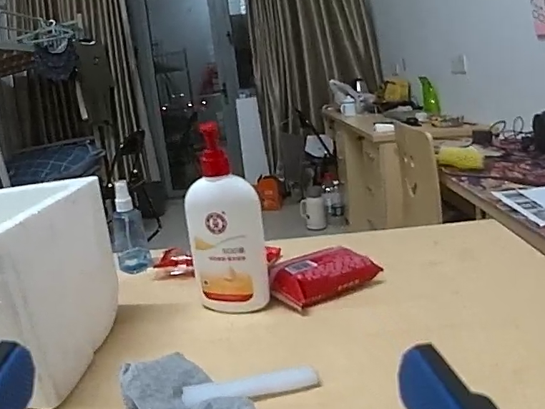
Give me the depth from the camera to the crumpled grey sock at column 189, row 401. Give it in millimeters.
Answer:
312 millimeters.
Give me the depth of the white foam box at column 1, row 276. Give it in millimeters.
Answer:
288 millimeters.
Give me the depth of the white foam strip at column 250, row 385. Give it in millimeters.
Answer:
323 millimeters.
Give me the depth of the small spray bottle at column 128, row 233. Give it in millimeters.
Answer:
602 millimeters.
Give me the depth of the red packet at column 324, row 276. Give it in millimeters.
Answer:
451 millimeters.
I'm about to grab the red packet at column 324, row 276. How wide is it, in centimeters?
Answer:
I'd estimate 5.7 centimeters.
